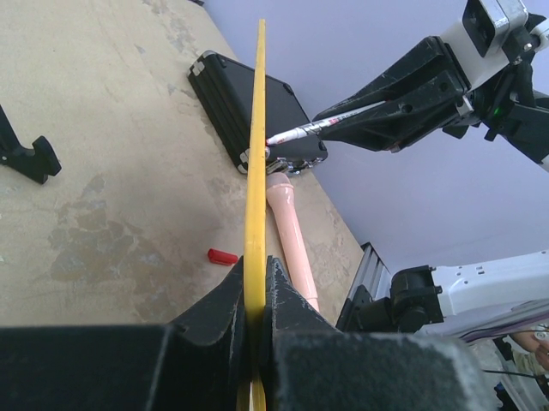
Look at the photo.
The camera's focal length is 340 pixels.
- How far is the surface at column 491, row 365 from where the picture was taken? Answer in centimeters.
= 86.2
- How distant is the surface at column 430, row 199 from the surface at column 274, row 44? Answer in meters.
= 0.513
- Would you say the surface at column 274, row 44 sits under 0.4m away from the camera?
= No
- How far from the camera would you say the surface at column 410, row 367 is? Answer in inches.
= 1.2
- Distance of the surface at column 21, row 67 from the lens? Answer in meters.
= 0.321
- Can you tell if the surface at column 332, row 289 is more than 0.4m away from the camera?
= Yes
